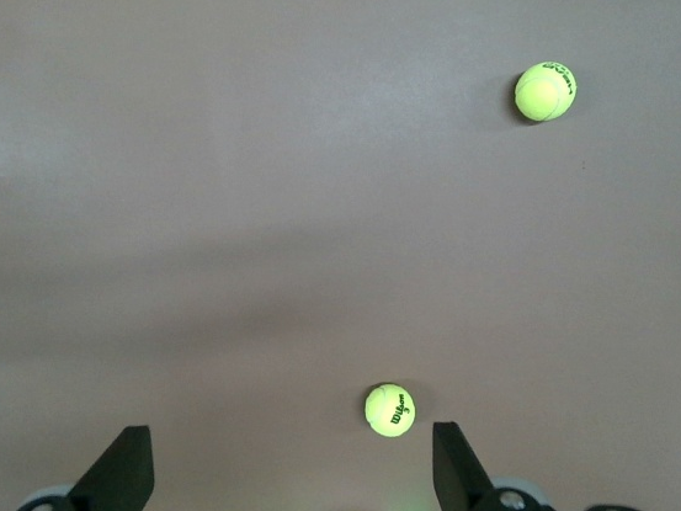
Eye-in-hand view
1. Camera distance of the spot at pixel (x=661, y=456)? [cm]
72.5
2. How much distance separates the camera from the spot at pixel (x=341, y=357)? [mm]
679
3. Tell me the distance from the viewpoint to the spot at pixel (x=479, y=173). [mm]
629
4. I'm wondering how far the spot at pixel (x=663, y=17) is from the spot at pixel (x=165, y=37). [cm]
61.3
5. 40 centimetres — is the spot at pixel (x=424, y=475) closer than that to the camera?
No.
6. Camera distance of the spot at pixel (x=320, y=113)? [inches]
23.9
